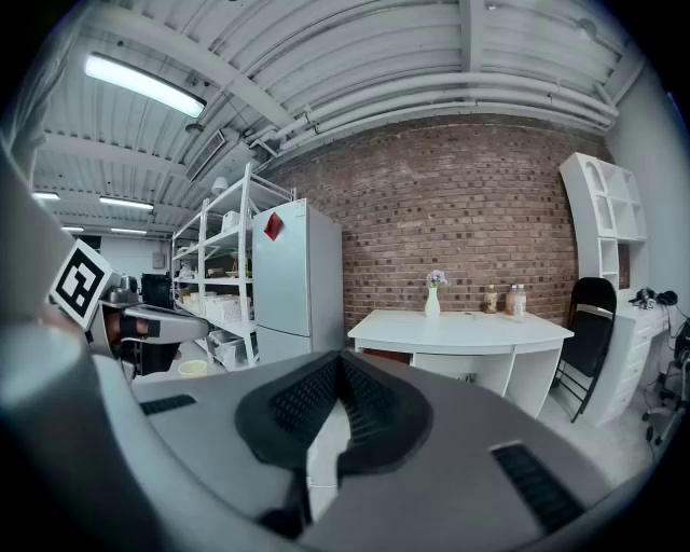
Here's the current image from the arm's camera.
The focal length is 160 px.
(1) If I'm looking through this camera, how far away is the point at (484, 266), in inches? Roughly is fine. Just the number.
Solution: 40
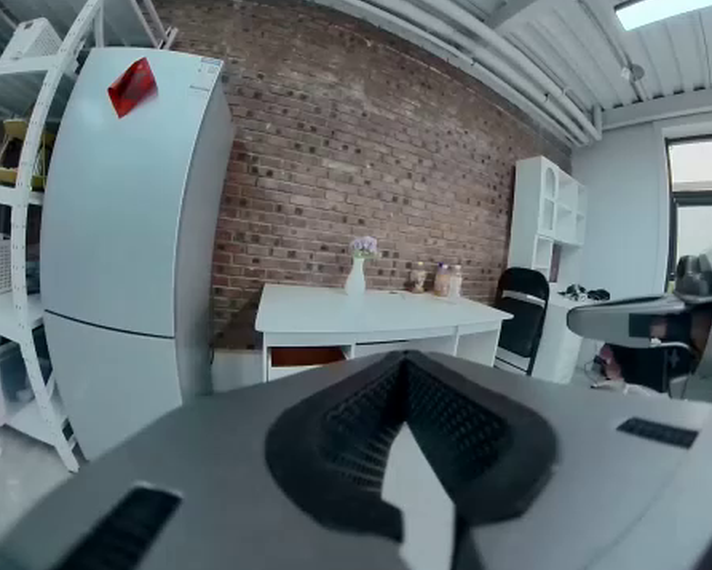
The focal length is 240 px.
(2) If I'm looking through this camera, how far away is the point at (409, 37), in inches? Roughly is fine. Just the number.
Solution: 45
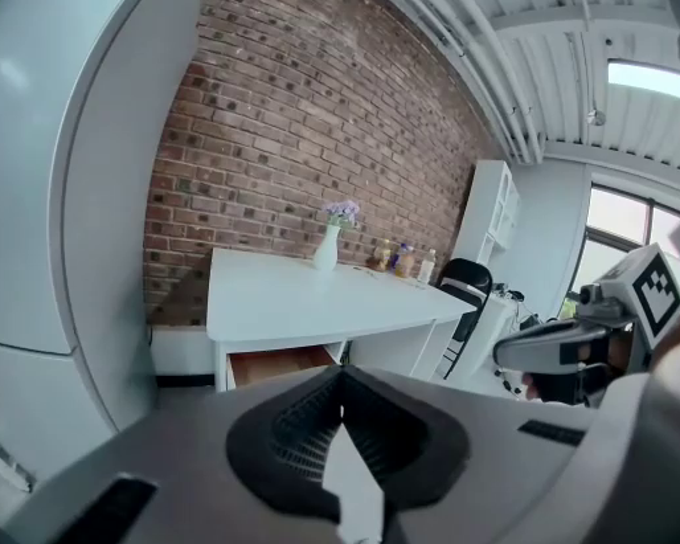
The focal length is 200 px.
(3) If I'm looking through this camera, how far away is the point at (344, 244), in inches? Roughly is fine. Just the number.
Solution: 44
